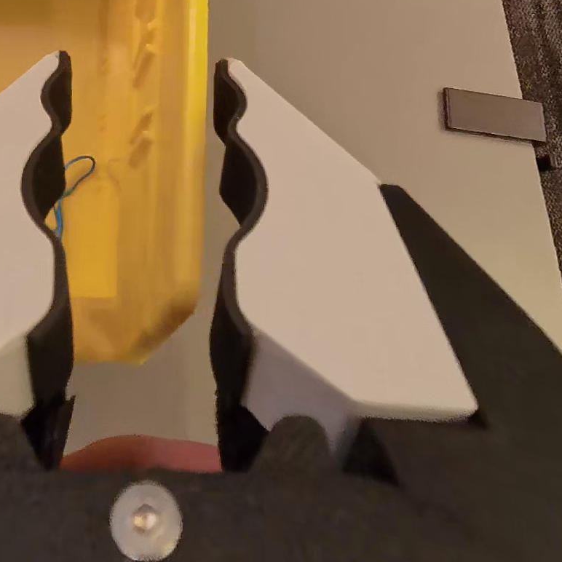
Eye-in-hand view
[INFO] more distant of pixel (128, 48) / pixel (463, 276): pixel (128, 48)
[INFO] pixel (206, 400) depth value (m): 0.217
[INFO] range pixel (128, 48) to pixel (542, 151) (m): 1.131
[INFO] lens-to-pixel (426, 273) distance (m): 0.087
